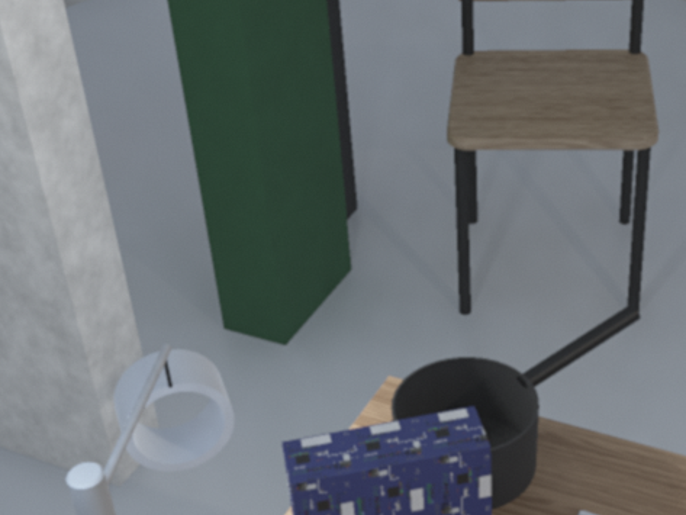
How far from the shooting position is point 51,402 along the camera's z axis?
2524mm

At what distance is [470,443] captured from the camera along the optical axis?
3.707ft

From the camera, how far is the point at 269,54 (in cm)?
258.6

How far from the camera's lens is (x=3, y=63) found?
207.0 cm

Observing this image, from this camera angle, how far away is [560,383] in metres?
2.73

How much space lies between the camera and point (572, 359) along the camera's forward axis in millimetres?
1523

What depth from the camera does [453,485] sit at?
1143 mm

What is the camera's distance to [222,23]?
2497 mm

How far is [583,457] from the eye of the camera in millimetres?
1522
